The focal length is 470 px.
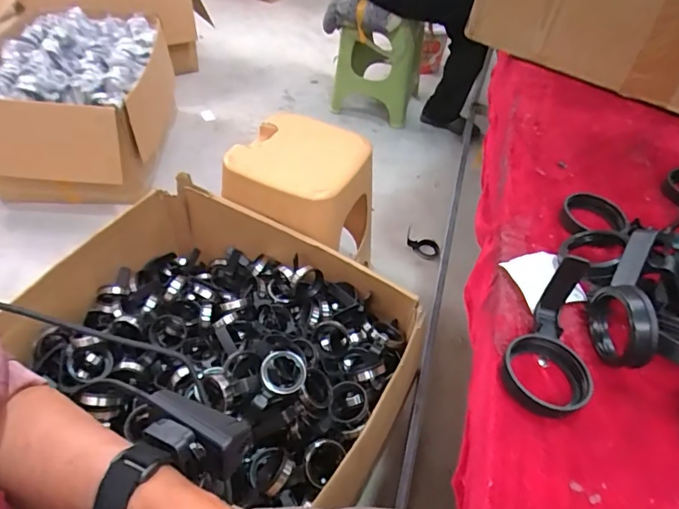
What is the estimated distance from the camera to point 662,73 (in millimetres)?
758

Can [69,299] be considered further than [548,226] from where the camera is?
Yes

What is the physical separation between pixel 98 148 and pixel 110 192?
167 millimetres

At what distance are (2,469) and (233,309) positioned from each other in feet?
2.144

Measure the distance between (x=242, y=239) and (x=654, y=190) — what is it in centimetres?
80.6

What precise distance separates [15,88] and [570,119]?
1478 mm

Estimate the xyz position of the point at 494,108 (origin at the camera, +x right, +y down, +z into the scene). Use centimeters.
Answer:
(28.2, -26.5, 86.2)

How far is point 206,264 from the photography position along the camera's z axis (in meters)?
1.165

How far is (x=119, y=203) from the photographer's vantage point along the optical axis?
1551mm

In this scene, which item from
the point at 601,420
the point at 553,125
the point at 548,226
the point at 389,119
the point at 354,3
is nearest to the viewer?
the point at 601,420

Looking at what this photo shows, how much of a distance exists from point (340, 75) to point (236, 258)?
117.1cm

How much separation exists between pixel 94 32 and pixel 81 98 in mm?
508

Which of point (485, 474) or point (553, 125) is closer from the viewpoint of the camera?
point (485, 474)

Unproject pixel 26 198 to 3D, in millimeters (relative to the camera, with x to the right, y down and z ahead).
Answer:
(-991, -178, 1498)

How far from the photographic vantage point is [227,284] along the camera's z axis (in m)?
1.103

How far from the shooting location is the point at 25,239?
1.425 metres

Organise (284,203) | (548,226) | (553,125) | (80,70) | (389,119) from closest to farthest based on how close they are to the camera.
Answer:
(548,226)
(553,125)
(284,203)
(80,70)
(389,119)

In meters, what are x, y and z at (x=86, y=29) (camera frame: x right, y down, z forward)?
(-0.907, -0.805, 1.697)

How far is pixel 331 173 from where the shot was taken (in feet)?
3.316

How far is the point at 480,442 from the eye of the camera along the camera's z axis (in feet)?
1.240

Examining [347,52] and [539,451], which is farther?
[347,52]

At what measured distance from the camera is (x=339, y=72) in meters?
1.970

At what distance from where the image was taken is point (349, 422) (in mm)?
802
